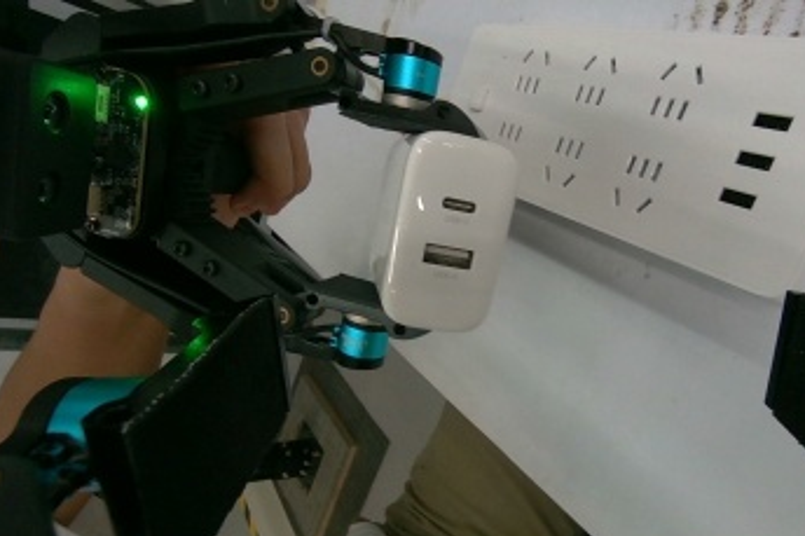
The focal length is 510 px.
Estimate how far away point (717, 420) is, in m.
0.203
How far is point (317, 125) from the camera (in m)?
0.506
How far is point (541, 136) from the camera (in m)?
0.250
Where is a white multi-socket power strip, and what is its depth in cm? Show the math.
Position in the image: (700, 129)
Edges: (675, 260), (688, 33)
Apparent size = √((688 − 675)² + (260 − 33)²) = 227 px
Physical size ≈ 9.1 cm
Distance from the camera = focal length × physical size / apparent size = 510 × 9.1 / 227 = 20.4 cm
